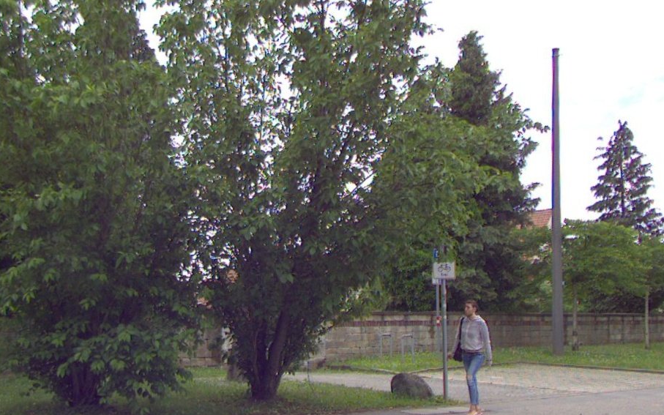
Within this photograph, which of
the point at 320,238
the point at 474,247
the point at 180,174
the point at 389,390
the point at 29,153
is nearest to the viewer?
the point at 29,153

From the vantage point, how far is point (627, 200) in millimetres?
37254

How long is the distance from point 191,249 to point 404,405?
433 cm

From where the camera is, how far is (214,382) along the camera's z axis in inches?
524

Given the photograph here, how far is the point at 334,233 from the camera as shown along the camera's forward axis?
382 inches

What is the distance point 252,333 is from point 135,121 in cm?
439

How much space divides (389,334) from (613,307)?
1392 cm

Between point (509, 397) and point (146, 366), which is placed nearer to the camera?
point (146, 366)

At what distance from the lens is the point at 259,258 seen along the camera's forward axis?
992 cm

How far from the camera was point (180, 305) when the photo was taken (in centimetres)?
902

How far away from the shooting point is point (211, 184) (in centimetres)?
1075

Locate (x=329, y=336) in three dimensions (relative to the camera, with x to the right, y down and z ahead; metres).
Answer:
(-0.11, 3.69, 21.61)

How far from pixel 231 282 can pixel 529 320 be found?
21.0 m

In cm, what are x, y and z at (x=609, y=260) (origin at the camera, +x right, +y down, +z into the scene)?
(858, 169, 2436)

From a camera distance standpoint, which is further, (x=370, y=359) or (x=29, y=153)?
(x=370, y=359)

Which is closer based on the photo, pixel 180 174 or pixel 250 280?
pixel 180 174

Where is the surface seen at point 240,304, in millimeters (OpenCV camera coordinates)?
(-1403, 1412, 10915)

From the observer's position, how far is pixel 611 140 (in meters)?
37.3

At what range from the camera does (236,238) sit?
9861 mm

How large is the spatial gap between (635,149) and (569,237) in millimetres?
13209

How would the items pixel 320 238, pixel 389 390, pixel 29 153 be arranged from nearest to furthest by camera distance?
pixel 29 153 → pixel 320 238 → pixel 389 390

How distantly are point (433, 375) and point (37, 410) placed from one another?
10643 millimetres

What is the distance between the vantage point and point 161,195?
30.3ft
